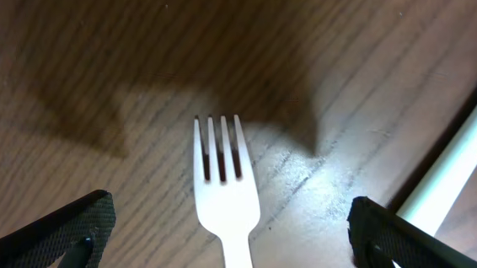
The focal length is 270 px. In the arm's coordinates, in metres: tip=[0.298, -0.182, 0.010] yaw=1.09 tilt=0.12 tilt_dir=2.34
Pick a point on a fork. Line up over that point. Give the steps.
Fork: pixel (225, 197)
Going straight down, the gripper lands at: (227, 181)
Offset right in the picture ≈ -0.001 m
Offset up in the picture ≈ -0.007 m
Picture right, in the arm's axes = (cos(yaw), sin(yaw)) = (cos(1.09), sin(1.09)) = (0.462, 0.887)
Picture up, in the arm's axes = (-sin(yaw), cos(yaw)) = (-0.887, 0.462)
Move = offset right × picture right + offset up × picture up = -0.001 × (0.462, 0.887) + (-0.007) × (-0.887, 0.462) = (0.006, -0.004) m
New position = tip + move = (0.298, -0.182) + (0.006, -0.004) = (0.304, -0.186) m
Length of the move = √(0.006² + (-0.004)²) = 0.007 m
Lined up before the move (within 0.02 m)? 0.007 < 0.02, so yes
